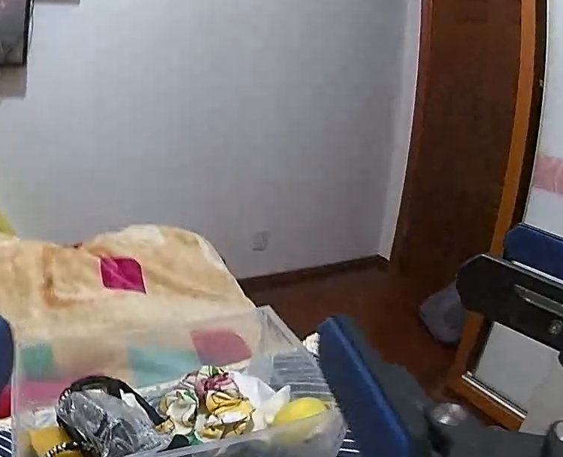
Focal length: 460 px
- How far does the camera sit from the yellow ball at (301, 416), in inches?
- 13.9 in
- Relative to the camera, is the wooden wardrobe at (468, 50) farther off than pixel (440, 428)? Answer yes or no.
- Yes
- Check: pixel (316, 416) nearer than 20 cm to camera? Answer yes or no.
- No
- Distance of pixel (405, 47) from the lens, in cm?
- 230.2 cm
